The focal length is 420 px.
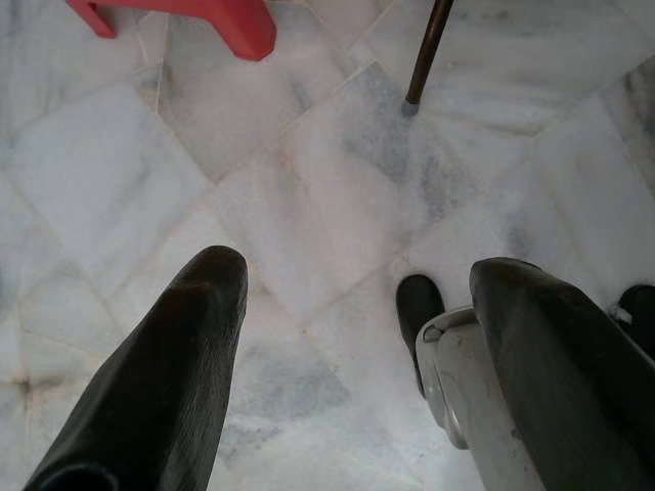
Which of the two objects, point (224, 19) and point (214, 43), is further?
point (214, 43)

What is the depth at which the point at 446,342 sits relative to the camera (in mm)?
286

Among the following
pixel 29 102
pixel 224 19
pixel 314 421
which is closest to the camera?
pixel 224 19

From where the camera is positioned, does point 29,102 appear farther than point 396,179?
Yes

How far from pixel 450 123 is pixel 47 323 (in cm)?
75.7

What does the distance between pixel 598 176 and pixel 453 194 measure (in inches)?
8.21

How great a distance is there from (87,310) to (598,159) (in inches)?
33.53

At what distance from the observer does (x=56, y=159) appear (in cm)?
73.1

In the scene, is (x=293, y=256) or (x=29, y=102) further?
(x=29, y=102)

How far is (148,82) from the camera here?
27.69 inches

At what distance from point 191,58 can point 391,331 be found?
55.0 cm

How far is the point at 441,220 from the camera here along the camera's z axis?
630 mm

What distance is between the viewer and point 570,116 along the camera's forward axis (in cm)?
61.1

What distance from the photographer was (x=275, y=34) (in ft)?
2.19

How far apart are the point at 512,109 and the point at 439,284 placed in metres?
0.28

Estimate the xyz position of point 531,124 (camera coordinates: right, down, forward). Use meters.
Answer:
(0.303, -0.178, 0.617)

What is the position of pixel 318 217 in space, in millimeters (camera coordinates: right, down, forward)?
(-15, -41, 656)

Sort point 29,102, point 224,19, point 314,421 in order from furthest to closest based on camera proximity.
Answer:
point 29,102, point 314,421, point 224,19

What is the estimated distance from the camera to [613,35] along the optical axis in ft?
1.99

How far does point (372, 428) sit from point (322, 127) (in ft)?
1.55

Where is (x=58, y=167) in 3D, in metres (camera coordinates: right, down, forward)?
(-0.473, -0.134, 0.729)

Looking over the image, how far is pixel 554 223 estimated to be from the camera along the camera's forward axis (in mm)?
610

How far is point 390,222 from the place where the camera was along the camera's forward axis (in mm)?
640
